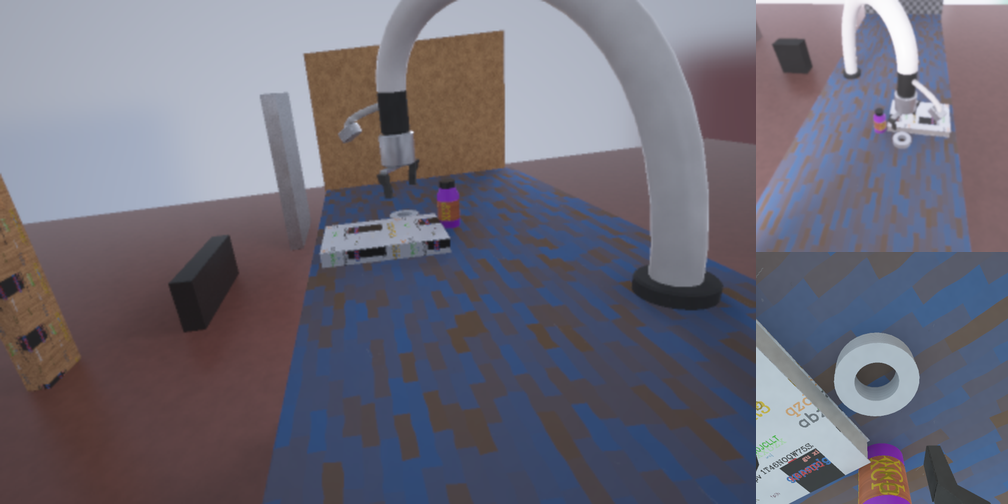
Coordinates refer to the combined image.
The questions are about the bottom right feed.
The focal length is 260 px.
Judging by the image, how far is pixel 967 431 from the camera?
0.243 meters

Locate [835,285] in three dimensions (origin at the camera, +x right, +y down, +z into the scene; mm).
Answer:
(-30, -60, 171)

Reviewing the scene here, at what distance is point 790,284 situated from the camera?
0.168 meters

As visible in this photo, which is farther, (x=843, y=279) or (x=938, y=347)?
(x=938, y=347)

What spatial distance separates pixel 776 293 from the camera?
0.170m

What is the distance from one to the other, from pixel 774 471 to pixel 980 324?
0.654 feet

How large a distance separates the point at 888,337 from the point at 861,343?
0.070ft

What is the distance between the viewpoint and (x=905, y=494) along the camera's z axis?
20.5 centimetres

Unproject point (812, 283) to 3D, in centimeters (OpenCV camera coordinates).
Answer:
(-4.5, -6.1, 16.9)

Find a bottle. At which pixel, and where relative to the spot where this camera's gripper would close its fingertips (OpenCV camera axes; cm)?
(884, 477), offset (2.4, 3.7, 6.7)

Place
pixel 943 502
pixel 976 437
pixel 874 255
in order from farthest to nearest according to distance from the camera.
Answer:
pixel 976 437 > pixel 874 255 > pixel 943 502

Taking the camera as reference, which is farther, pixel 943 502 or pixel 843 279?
pixel 843 279

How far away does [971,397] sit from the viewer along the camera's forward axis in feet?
0.735

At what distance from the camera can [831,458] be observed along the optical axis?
8.36 inches

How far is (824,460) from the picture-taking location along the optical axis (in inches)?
8.38

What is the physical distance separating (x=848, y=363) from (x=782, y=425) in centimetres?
7.0

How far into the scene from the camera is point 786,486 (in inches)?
8.89

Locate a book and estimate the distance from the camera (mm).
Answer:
(764,406), 182 mm

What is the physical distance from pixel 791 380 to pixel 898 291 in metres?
0.094
